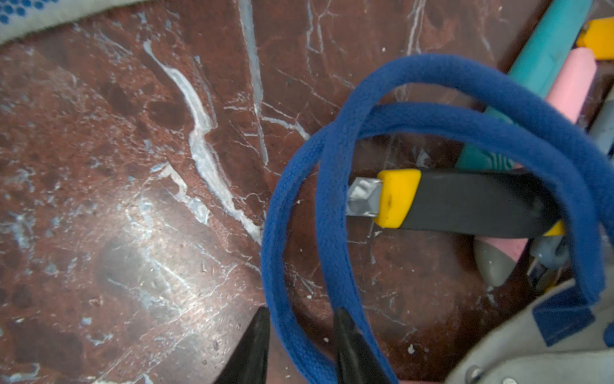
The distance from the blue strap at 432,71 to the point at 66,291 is 8.0in.
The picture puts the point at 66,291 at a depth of 4.2in.
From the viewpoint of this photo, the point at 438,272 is 5.9in away.
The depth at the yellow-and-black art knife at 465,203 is 4.5in.
